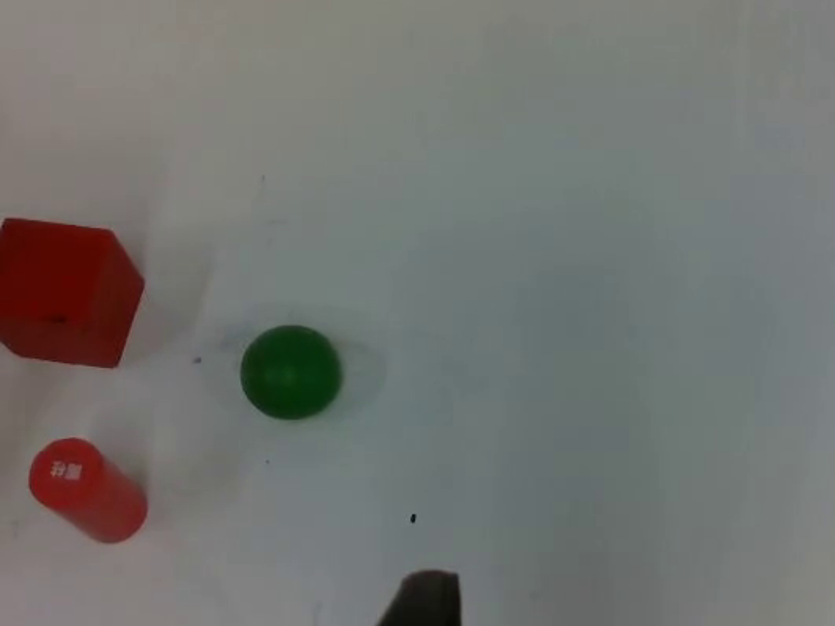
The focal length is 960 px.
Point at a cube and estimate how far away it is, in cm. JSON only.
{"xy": [65, 291], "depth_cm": 41.4}
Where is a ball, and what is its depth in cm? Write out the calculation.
Location: (290, 371)
Endpoints: (241, 367), (342, 377)
Size in the image = sqrt((342 - 241)^2 + (377 - 367)^2) = 101 px
Real size: about 4.3 cm
Depth = focal length * real size / size in the image = 960 * 4.3 / 101 = 40.9 cm
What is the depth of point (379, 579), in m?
0.42
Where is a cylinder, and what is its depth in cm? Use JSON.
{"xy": [87, 488], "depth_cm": 37.0}
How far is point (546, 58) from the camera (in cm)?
54.3
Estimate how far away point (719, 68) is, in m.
0.54
